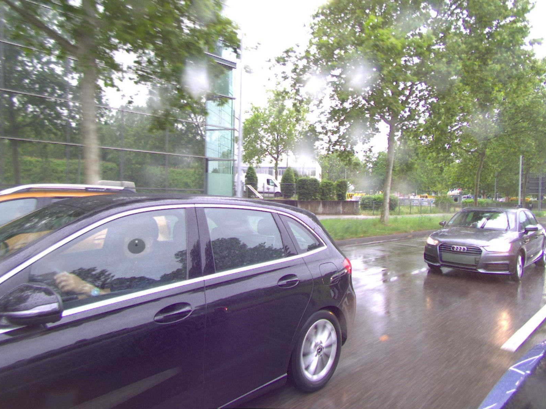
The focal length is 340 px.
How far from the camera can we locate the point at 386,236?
14.1 meters

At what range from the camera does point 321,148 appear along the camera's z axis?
19.6 metres

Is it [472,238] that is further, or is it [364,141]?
[364,141]

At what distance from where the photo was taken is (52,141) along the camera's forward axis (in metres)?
14.9

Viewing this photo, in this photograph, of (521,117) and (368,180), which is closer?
(521,117)

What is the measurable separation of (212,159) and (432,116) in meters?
13.7

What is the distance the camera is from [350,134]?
2085cm

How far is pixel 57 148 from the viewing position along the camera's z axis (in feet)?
49.6

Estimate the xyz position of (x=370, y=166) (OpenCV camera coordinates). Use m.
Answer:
(14.29, -5.43, 51.18)

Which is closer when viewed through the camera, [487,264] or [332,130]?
[487,264]

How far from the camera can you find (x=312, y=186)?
27838 millimetres

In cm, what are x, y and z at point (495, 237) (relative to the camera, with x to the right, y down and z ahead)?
(428, 60, 688)

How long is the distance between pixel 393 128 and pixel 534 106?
538 inches

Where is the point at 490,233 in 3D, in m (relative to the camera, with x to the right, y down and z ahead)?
(4.21, 0.53, 6.92)

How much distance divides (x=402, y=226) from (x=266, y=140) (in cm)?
2963

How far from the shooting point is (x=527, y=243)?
692 centimetres

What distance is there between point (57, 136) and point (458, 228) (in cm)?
1627

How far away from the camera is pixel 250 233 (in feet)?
12.3

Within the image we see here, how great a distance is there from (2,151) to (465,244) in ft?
55.6

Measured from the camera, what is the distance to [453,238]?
7.10 meters

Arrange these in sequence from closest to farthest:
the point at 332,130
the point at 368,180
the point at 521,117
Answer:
the point at 332,130 → the point at 521,117 → the point at 368,180

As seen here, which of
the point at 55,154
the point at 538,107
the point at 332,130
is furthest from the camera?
the point at 538,107

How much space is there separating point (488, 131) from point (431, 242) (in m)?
23.0
